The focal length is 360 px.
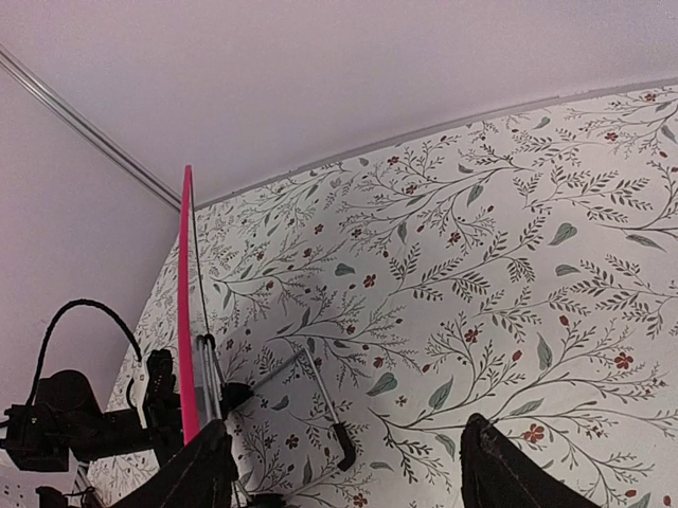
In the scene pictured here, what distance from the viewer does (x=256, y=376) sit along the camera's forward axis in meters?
0.432

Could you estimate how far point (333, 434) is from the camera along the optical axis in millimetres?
328

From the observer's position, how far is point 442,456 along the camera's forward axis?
0.259 m

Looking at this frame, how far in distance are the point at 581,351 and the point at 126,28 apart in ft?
2.462

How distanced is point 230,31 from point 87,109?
480mm

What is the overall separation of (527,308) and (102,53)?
2.549 ft

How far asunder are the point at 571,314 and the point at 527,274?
0.195 ft

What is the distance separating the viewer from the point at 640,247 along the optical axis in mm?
243

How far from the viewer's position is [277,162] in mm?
676

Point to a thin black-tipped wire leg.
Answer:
(344,448)

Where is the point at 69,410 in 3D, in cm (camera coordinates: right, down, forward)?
(-29.1, 16.9, 28.6)

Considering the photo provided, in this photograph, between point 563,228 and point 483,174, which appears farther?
point 483,174

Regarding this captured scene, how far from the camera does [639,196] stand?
0.263m

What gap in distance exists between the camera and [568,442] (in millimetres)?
207

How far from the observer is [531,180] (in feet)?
1.149

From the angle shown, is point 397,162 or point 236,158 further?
point 236,158

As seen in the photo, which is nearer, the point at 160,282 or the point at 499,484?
the point at 499,484

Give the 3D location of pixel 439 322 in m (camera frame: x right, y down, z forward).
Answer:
(0.094, 0.066, 0.332)
